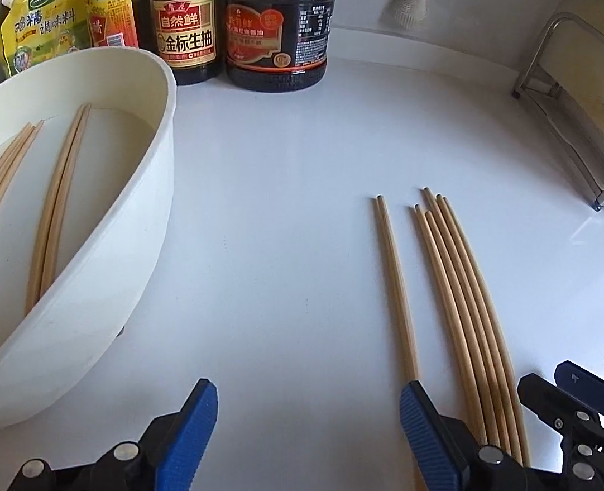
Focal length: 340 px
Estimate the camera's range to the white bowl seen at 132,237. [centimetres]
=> 12.5 centimetres
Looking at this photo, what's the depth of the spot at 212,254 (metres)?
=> 0.194 metres
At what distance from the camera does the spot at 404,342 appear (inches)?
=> 6.7 inches
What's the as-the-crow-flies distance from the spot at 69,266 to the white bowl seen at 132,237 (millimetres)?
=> 34 millimetres
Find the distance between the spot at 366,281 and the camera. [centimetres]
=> 19.2 centimetres
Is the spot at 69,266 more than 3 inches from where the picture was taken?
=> yes
